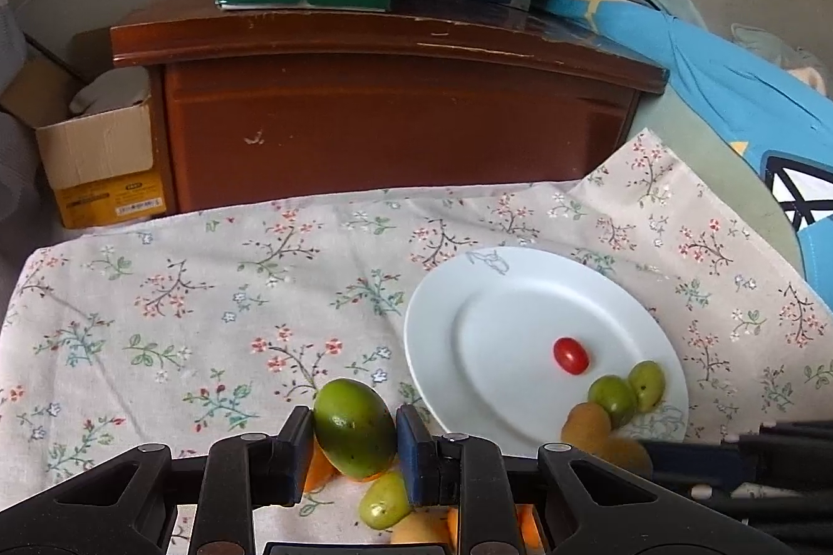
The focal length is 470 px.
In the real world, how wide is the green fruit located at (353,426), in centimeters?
roughly 2.5 cm

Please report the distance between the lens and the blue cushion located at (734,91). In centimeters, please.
roughly 28.6 cm

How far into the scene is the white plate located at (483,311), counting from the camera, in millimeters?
roughly 311 mm

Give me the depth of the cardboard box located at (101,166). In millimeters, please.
roughly 410 mm

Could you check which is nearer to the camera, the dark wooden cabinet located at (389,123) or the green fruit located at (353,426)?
the green fruit

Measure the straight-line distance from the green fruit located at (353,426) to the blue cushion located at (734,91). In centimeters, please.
roughly 43.6 cm

